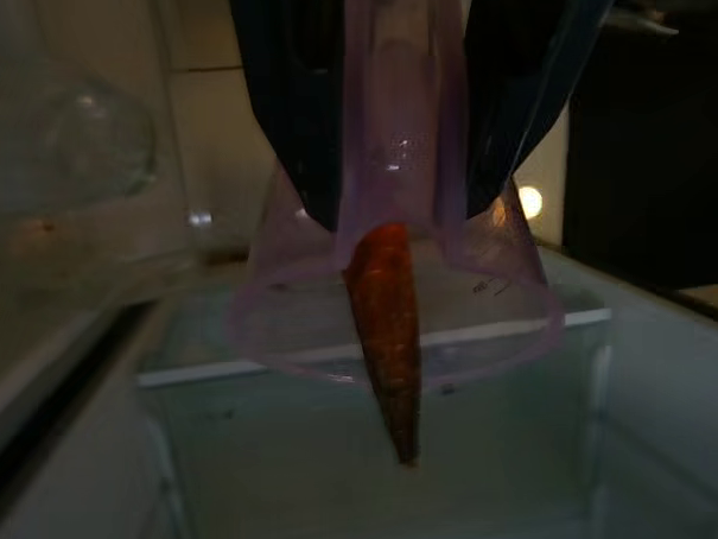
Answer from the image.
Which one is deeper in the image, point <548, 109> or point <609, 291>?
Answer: point <609, 291>
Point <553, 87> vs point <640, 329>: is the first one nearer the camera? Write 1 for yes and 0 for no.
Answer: 1
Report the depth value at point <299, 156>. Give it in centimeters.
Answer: 7.8
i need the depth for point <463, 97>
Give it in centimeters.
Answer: 8.2
